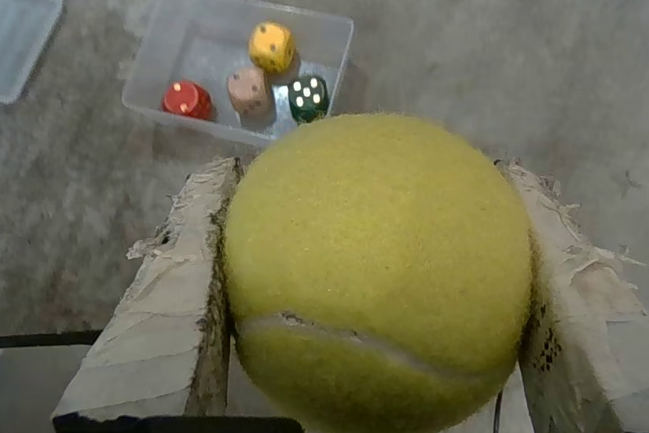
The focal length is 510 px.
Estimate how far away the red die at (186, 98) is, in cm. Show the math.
True size: about 6.0 cm
Endpoints: (164, 94), (211, 103)
Size in pixels = sqrt((211 - 164)^2 + (103 - 94)^2) = 48 px
Depth = focal length * true size / size in pixels = 510 * 6.0 / 48 = 63.8 cm
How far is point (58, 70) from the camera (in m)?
0.75
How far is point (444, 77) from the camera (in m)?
0.69
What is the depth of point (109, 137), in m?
0.72
